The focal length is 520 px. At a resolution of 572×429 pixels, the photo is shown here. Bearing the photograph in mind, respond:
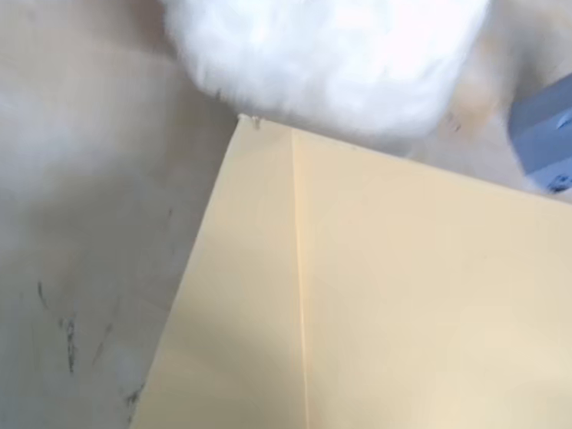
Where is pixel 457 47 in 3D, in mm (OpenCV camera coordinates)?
(56, -50, 170)

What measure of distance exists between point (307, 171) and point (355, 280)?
0.03 m

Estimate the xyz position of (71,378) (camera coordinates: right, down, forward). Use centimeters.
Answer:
(-7.1, 5.1, 16.8)

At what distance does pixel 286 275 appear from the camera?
0.13 meters

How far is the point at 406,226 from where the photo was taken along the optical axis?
0.447ft

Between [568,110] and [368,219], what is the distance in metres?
0.22

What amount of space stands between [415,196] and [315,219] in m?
0.03

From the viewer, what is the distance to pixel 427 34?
6.32 inches

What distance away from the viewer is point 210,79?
15.7cm

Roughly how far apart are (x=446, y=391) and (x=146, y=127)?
0.473 ft

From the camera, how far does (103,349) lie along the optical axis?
175mm

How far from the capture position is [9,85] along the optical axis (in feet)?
0.60

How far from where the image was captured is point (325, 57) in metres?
0.16

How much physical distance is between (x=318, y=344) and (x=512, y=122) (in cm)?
26.0

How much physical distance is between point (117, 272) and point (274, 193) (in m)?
0.08

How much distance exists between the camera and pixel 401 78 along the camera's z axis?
164 millimetres

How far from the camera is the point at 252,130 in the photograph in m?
0.14

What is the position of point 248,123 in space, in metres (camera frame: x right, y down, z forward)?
(-0.010, -0.022, 0.139)

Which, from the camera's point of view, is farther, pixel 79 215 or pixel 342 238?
pixel 79 215
